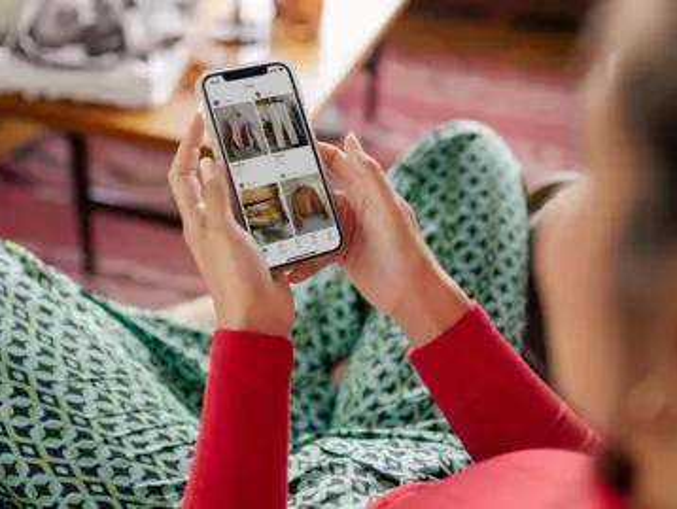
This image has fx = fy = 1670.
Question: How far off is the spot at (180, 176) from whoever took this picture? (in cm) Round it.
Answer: 104

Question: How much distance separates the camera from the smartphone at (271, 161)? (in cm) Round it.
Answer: 112

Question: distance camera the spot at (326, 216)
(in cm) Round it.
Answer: 110

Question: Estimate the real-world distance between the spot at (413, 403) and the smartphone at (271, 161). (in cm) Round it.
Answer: 22

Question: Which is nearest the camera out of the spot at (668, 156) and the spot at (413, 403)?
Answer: spot at (668, 156)

